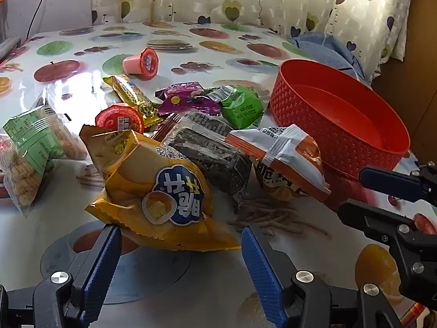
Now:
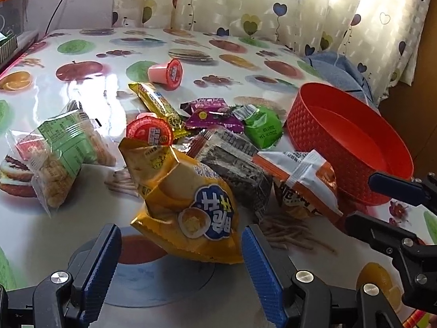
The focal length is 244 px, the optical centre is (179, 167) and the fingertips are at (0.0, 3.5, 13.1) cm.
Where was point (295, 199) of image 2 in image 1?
[276, 179]
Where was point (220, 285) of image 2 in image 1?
[197, 277]
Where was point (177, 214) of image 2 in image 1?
[141, 200]
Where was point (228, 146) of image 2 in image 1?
[199, 128]
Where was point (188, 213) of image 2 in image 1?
[152, 197]
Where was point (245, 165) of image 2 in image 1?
[218, 146]
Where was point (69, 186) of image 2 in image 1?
[38, 182]
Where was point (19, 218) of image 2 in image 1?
out of view
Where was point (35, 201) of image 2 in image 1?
[9, 201]
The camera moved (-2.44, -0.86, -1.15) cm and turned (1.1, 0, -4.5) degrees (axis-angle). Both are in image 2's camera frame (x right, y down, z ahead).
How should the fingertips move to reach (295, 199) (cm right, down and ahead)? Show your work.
Same point in image 1: (276, 179)
Lens distortion: too large to triangulate
Depth ≈ 18.8 cm
Right of the camera ≈ 9.8 cm
Down from the camera ≈ 2.7 cm
Offset = (right, down, depth) - fingertips = (9.8, 2.7, 18.8) - (0.0, 3.5, 13.1) = (9.8, -0.8, 5.7) cm
If I closed now, would that point be between the fingertips? no
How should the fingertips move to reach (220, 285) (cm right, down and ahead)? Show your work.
Same point in image 1: (197, 277)
Lens distortion: too large to triangulate
Depth ≈ 16.6 cm
Right of the camera ≈ 3.1 cm
Down from the camera ≈ 8.8 cm
Offset = (right, down, depth) - fingertips = (3.1, 8.8, 16.6) - (0.0, 3.5, 13.1) = (3.1, 5.3, 3.5) cm
If I closed now, would that point be between the fingertips? no
